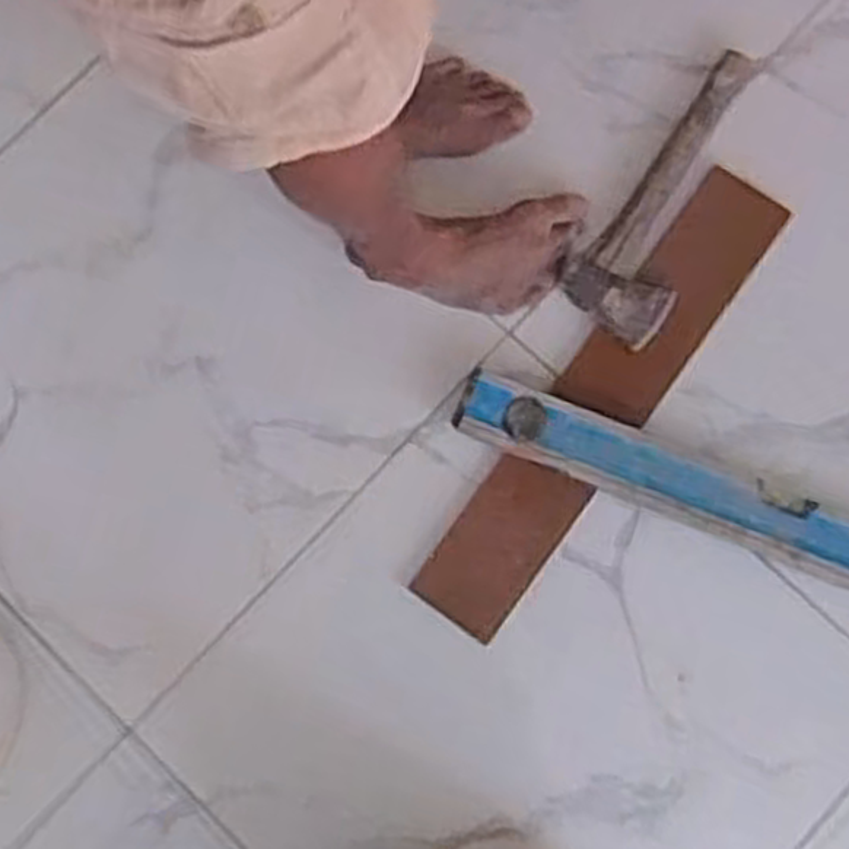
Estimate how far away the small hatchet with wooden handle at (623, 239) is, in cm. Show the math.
Opposite edges: (757, 67), (572, 305)
Physical size ≈ 28.0 cm
Apparent size = √((757 − 572)² + (305 − 67)²) = 301 px
Focal length ≈ 1160 px
Depth = focal length × physical size ÷ apparent size = 1160 × 28.0 ÷ 301 = 107.9 cm
